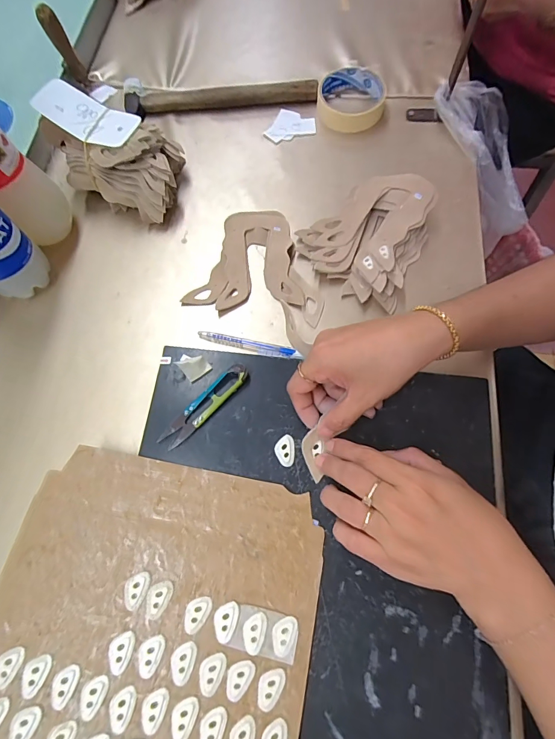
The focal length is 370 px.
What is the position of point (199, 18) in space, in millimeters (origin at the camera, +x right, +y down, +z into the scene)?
(-115, -517, 547)

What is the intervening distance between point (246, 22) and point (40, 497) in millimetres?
684

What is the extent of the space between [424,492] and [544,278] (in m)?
0.20

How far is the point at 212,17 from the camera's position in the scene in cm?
54.9

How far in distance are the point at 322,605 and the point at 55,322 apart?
14.77 inches

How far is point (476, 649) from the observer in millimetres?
273

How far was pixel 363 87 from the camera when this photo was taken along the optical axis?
491 millimetres

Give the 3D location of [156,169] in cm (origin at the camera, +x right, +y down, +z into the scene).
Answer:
(-12.9, -21.5, 39.9)

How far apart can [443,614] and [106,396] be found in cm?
34.7

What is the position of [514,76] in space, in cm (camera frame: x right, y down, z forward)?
(39.2, -48.4, 61.2)

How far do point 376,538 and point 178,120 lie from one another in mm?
537

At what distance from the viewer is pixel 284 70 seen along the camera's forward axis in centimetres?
53.0

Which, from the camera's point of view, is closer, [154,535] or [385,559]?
[385,559]

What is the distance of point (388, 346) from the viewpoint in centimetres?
27.1

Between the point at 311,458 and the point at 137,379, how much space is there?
0.19 m

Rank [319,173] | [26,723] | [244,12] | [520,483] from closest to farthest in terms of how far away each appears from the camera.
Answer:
[26,723] < [520,483] < [319,173] < [244,12]

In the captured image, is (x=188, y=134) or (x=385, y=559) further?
(x=188, y=134)

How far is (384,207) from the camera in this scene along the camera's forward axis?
41.2 centimetres

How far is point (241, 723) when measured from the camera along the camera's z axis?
0.25 metres

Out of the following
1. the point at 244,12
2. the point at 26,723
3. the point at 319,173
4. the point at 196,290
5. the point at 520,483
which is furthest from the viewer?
the point at 244,12

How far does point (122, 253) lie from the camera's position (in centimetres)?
42.8

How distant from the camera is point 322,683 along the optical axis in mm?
268

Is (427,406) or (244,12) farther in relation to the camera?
(244,12)
